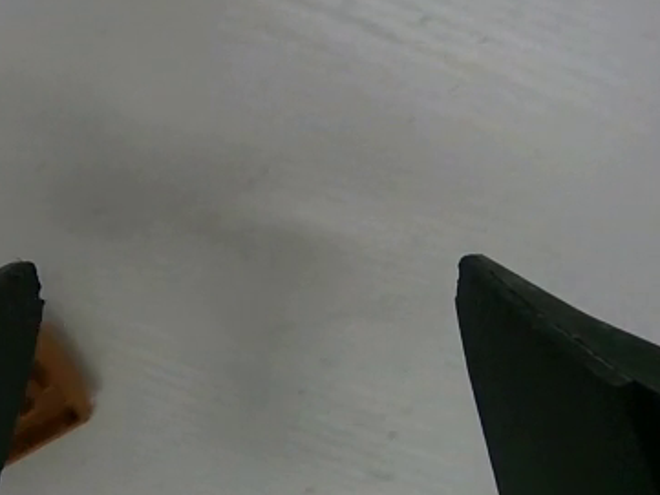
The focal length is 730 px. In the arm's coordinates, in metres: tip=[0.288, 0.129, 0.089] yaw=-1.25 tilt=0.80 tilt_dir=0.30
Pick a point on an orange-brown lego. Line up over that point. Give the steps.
Orange-brown lego: at (55, 404)
Where the gripper would land: (249, 229)
Error right in the image ≈ -0.058 m
Error up in the image ≈ -0.049 m
Image right, in the arm's axes = (cos(yaw), sin(yaw)) = (cos(-1.25), sin(-1.25)) = (0.315, -0.949)
Image up, in the arm's axes = (-sin(yaw), cos(yaw)) = (0.949, 0.315)
Move = error right · image right + error up · image up = -0.058 · (0.315, -0.949) + (-0.049) · (0.949, 0.315) = (-0.065, 0.040) m
New position = tip + move = (0.288, 0.129) + (-0.065, 0.040) = (0.223, 0.169) m
Length of the move = √((-0.065)² + 0.040²) = 0.076 m
Lined up before moving (within 0.02 m)? 0.076 ≥ 0.02, so no
